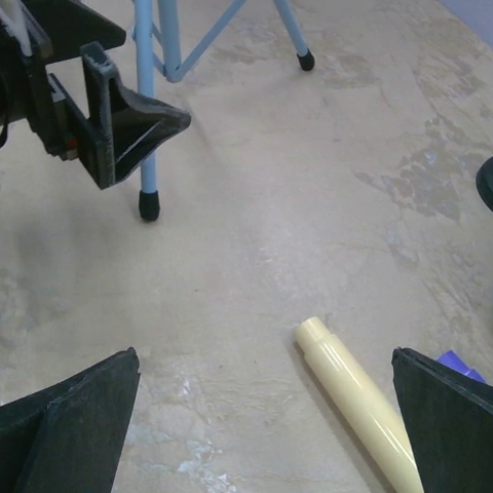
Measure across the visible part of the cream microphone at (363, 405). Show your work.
Physical span ~ 3.2 cm
Opposite edges: (345, 419), (382, 393)
Apparent span = sqrt((382 - 345)**2 + (419 - 393)**2) = 45 px
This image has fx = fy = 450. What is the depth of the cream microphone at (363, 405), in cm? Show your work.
Distance = focal length * physical span / apparent span = 450 * 3.2 / 45 = 32.0 cm
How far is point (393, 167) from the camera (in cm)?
49.1
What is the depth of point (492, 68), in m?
0.63
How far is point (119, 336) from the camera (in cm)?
35.1
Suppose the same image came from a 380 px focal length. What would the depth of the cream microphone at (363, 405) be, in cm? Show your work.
Distance = focal length * physical span / apparent span = 380 * 3.2 / 45 = 27.0 cm
